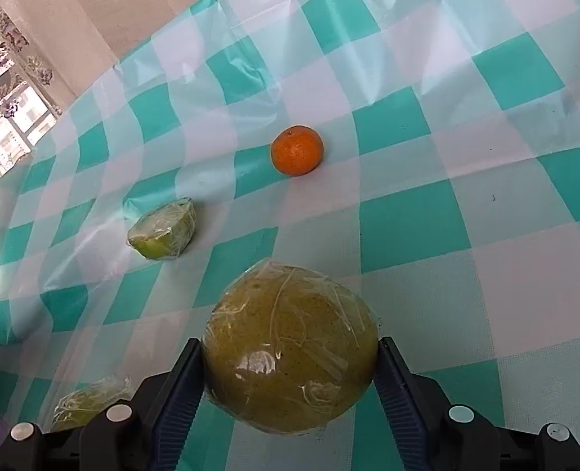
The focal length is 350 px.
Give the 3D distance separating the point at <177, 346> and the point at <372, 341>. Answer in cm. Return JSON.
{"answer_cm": 13.7}
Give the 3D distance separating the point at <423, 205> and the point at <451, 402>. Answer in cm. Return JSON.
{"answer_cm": 10.9}
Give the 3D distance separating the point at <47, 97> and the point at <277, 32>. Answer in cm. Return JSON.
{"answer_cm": 105.9}
